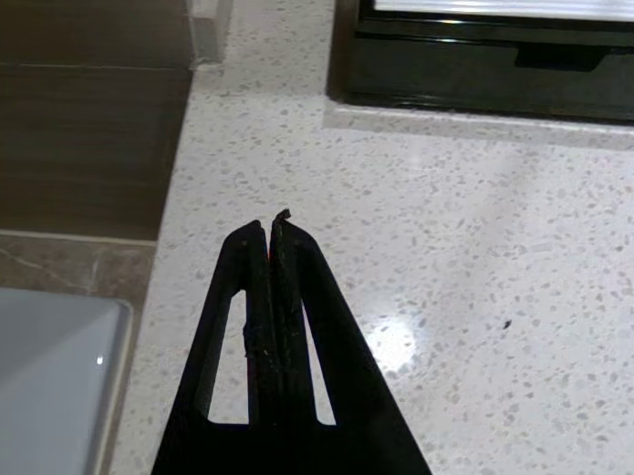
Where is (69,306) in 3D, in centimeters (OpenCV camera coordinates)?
(-23.9, 6.6, 53.9)

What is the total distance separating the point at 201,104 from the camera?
0.38 meters

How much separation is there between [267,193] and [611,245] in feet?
0.61

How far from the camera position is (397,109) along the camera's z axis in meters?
0.38

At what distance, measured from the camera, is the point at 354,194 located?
1.144 ft

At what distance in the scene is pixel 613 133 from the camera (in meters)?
0.38

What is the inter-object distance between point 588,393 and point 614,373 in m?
0.02

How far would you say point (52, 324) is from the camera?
528 millimetres

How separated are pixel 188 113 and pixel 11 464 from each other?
0.34 meters

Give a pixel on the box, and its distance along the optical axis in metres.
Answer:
(555, 77), 0.352 metres

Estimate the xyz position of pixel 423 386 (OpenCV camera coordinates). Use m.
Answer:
(0.050, 0.073, 0.297)

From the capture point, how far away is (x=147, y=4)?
34.4 centimetres

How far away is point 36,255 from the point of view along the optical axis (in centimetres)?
59.0

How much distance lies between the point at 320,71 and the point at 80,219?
309 millimetres

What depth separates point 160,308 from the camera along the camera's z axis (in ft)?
1.00

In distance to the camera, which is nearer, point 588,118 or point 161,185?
point 588,118

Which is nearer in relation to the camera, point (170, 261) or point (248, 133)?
point (170, 261)

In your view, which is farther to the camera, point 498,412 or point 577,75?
point 577,75
